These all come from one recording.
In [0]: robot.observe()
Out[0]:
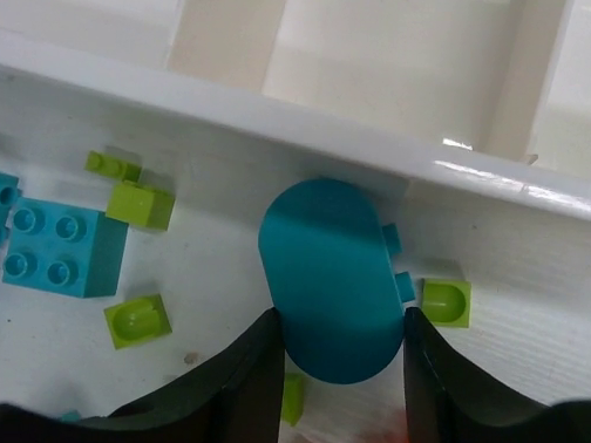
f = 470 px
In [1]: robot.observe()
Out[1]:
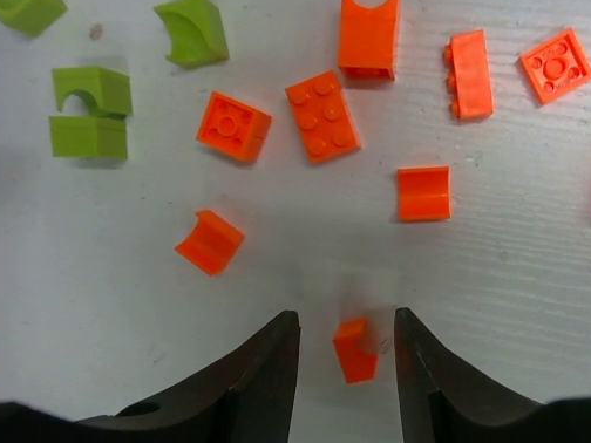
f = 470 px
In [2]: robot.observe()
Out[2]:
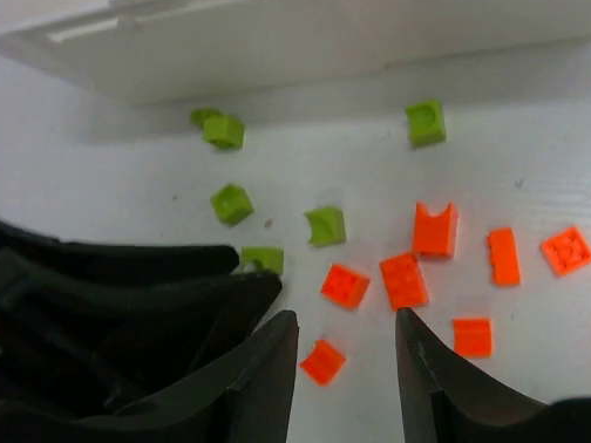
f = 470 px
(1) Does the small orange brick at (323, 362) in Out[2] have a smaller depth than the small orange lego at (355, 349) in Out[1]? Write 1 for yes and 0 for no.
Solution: 0
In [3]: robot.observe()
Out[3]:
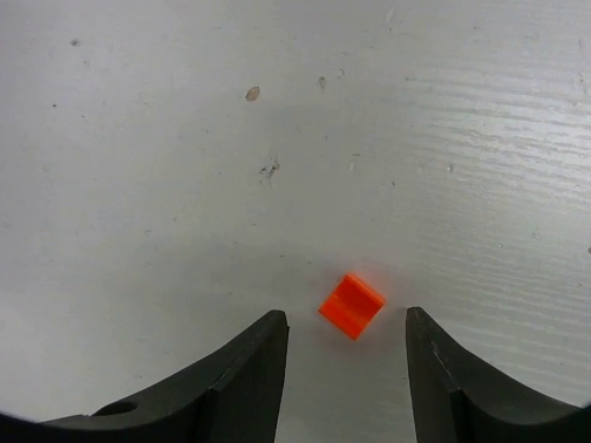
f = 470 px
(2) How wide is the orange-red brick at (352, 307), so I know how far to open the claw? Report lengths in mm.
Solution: 16 mm
